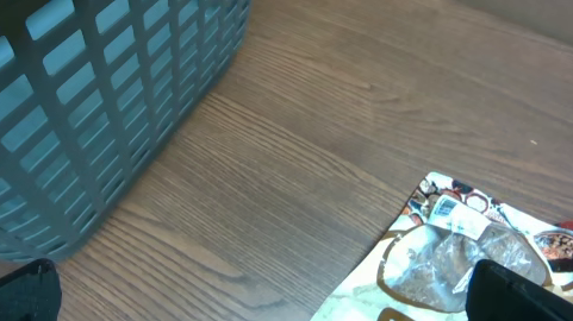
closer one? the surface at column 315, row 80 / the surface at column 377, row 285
surface at column 377, row 285
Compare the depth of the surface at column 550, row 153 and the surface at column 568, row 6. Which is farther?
surface at column 568, row 6
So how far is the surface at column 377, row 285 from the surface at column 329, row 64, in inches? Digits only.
11.2
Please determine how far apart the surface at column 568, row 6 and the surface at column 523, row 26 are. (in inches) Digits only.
2.2
